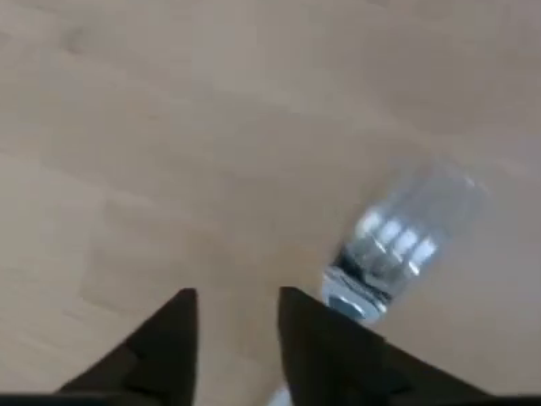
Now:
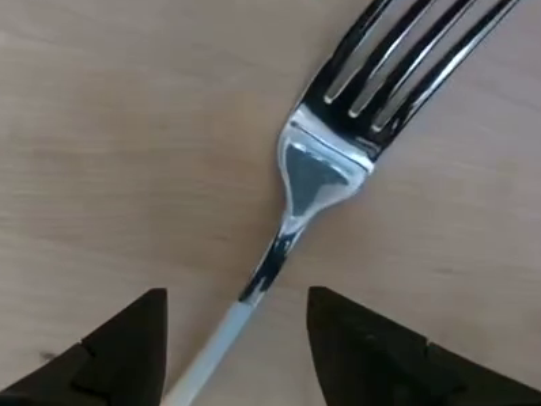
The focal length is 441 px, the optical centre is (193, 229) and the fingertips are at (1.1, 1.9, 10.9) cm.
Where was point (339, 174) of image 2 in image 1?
[358, 311]
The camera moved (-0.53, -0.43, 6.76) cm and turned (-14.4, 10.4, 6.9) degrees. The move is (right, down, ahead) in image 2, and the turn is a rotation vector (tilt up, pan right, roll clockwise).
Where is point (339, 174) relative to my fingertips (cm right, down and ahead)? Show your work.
Same point in image 1: (358, 311)
Lens distortion: small
Without the rotation = (358, 311) rotated by (14.4, -10.4, -6.9) degrees = (272, 183)
Parallax in x = 272 - 339 = -67 px
Pixels from centre = 272 - 193 = 79 px
Depth = (focal length × move right - pixels from centre × move ahead) / parallax = (441 × (-0.53) - 79 × 6.76) / (-67) = (-233.73 - 534.04) / (-67) = -767.77 / (-67) = 11.5 cm
Right of the camera = (x - centre x) × depth / focal length = (339 - 193) × 11.5 / 441 = 3.8 cm
Down from the camera = (y - centre y) × depth / focal length = (174 - 229) × 11.5 / 441 = -1.4 cm
Offset = (right, down, depth) - fingertips = (3.8, -1.4, 11.5) - (1.1, 1.9, 10.9) = (2.7, -3.3, 0.6) cm
Between the fingers? no
